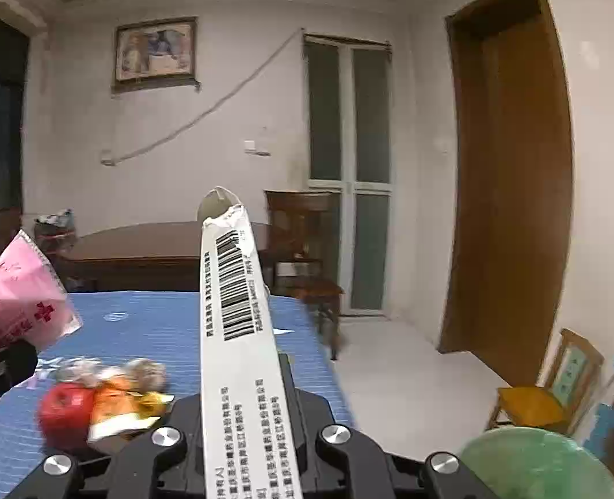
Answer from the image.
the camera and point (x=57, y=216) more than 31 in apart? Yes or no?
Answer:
yes
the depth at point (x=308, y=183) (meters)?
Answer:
2.371 m
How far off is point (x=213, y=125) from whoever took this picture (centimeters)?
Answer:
217.6 cm
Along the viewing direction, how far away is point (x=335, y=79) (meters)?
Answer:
2.308 m
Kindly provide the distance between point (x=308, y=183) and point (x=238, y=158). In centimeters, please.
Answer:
49.3 cm
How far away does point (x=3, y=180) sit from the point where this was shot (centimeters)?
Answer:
164.9 cm
